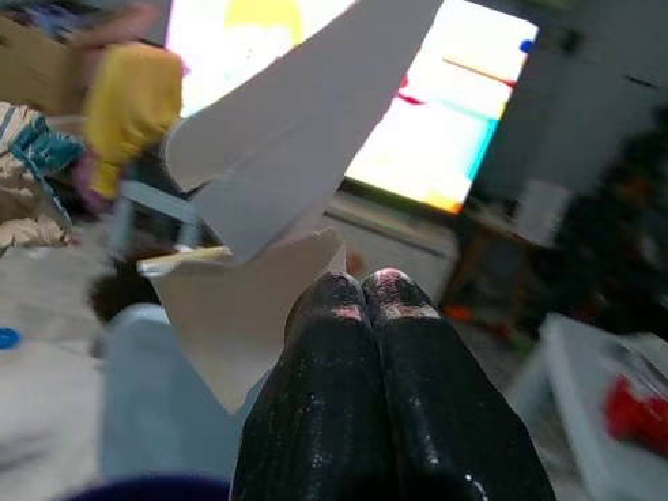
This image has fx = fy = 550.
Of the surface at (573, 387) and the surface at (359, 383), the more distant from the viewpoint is the surface at (573, 387).
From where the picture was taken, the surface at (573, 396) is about 898 millimetres away.
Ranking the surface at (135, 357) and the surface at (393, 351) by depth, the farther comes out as the surface at (135, 357).
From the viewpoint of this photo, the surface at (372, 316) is 79 millimetres away.
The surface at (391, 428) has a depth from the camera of 61 millimetres.
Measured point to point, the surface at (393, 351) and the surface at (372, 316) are 11 millimetres apart.
